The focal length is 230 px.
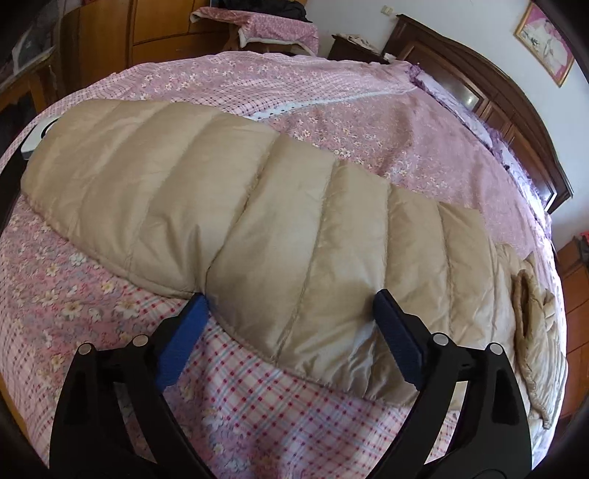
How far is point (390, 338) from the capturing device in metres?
0.08

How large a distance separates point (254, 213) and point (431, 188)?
0.23m

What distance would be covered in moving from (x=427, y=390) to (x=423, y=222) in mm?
122

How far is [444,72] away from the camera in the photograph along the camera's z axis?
103.5 cm

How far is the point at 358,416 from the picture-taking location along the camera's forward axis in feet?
0.27

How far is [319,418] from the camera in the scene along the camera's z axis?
7.8 cm

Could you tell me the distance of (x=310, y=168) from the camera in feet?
0.44

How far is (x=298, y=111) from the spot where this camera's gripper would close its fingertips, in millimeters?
188

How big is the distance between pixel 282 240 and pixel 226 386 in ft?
0.23

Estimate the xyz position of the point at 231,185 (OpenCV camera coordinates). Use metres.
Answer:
(-0.030, -0.025, 0.109)

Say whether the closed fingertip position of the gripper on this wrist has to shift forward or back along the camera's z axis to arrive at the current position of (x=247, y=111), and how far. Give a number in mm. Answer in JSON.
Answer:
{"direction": "forward", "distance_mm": 55}

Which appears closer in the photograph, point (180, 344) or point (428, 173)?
point (180, 344)

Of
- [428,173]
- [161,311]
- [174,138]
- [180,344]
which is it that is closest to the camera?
[180,344]

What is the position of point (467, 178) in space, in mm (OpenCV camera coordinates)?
(348, -114, 333)

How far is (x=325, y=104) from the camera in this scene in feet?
0.83

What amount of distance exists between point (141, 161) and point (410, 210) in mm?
176

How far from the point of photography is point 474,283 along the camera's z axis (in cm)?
11.0

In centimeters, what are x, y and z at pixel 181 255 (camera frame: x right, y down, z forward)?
(-5.0, 0.9, 9.4)

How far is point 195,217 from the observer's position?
0.315 ft

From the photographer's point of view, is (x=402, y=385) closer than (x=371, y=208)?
Yes

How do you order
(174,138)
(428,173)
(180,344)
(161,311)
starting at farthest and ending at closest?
(428,173), (174,138), (161,311), (180,344)

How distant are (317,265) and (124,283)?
9.8 centimetres

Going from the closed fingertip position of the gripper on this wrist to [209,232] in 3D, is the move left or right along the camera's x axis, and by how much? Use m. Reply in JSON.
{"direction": "left", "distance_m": 0.037}

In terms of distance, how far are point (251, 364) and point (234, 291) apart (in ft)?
0.11

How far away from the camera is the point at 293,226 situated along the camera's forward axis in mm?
110

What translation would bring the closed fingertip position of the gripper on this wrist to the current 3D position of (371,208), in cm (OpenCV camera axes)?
(5.0, -5.2, 0.3)
